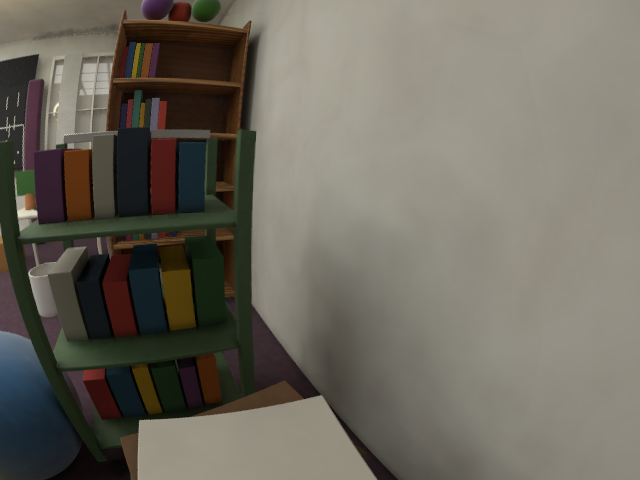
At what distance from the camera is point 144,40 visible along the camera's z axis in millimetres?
1444

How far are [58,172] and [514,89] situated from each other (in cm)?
101.5

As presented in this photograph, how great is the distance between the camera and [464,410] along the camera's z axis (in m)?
0.591

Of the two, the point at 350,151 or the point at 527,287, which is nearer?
the point at 527,287

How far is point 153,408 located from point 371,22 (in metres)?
1.463

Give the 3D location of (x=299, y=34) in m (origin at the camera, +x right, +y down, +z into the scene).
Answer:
(-0.097, -0.970, 1.151)

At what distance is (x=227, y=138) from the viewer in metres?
1.730

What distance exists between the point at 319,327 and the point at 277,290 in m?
0.441

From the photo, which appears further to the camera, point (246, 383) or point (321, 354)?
point (321, 354)

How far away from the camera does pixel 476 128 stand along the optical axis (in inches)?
21.18

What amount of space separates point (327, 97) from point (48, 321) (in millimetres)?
2152

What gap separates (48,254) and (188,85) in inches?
101.78

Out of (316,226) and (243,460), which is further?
(316,226)

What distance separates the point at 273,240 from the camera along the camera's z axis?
154.8cm

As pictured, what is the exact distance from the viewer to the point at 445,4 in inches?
20.53

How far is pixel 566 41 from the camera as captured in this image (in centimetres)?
31.6

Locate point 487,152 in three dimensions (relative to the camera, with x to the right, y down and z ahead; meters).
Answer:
(0.348, -0.182, 0.525)

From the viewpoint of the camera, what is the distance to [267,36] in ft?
4.878

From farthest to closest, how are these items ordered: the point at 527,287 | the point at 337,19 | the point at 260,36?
the point at 260,36, the point at 337,19, the point at 527,287

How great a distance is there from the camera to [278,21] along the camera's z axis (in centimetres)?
134.4

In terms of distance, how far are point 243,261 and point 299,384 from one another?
0.894m

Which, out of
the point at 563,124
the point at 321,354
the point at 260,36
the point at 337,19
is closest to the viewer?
the point at 563,124

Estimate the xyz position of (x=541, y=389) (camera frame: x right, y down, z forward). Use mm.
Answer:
(452, 305, 425)
